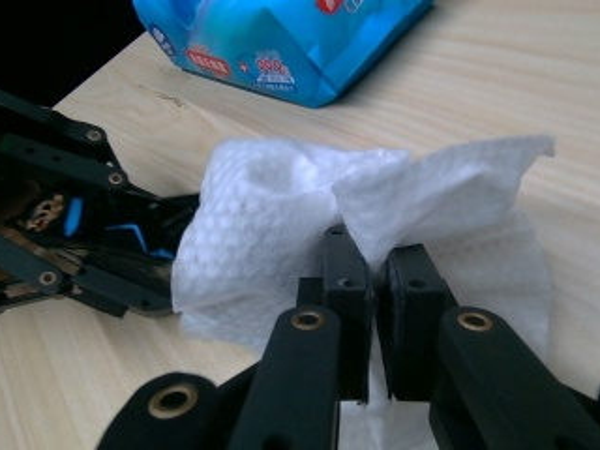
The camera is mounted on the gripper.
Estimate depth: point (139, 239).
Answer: Approx. 182 mm
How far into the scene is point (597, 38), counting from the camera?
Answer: Approx. 176 mm
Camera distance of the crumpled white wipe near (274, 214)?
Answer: Approx. 98 mm
